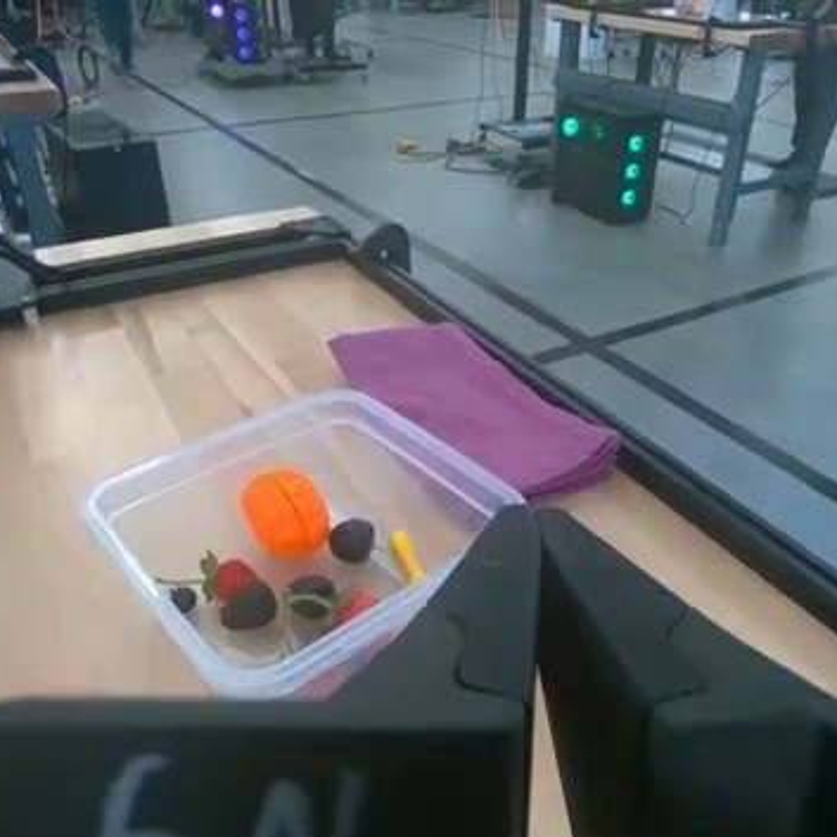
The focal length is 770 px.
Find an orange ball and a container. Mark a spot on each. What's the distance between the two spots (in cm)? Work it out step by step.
Orange ball: at (283, 501), depth ≈ 41.5 cm
Container: at (394, 477), depth ≈ 45.3 cm
Difference across the image ≈ 5.8 cm
Depth difference = 45.3 - 41.5 = 3.8 cm
Distance = √(difference across the image² + depth difference²) = √(5.8² + 3.8²) = 6.9 cm
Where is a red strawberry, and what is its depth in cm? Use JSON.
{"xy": [231, 577], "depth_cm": 39.7}
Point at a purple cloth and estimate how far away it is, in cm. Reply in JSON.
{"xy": [420, 368], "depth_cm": 59.9}
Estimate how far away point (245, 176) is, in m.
4.03
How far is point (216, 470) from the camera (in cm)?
42.1
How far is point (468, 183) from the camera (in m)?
4.02
